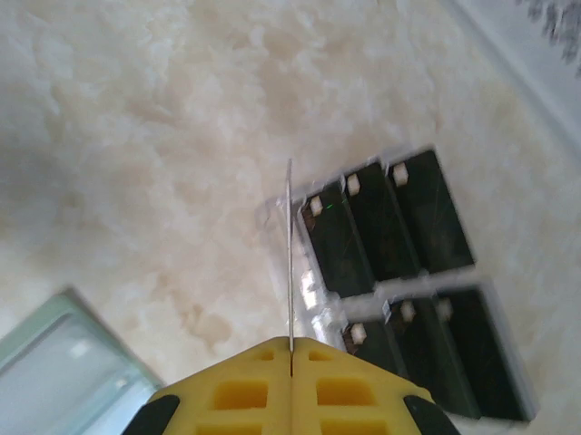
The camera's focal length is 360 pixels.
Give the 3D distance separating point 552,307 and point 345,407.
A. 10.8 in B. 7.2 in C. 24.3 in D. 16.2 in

D

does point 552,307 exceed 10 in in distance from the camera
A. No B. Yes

B

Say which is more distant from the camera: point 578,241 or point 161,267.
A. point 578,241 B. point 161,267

A

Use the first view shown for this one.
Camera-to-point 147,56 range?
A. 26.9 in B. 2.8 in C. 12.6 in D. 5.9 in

C

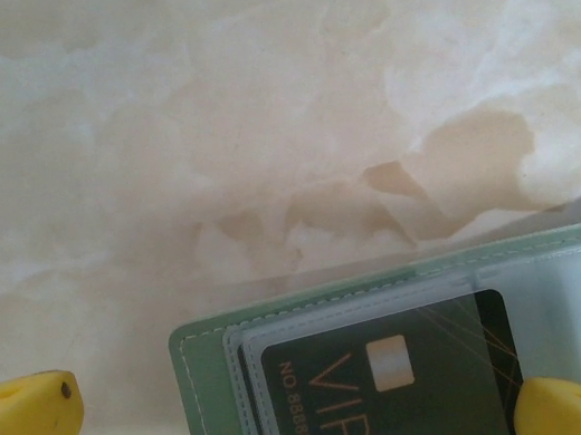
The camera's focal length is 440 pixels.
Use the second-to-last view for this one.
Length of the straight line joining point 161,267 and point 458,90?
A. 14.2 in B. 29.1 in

A

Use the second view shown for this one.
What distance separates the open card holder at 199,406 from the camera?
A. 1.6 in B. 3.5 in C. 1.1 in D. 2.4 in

B

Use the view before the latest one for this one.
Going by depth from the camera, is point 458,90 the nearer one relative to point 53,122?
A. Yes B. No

B

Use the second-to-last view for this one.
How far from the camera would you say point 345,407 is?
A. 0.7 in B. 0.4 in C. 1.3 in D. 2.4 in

D

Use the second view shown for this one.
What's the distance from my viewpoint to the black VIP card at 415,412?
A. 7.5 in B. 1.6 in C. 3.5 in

C

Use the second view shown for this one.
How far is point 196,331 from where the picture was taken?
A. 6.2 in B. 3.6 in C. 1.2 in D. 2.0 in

B

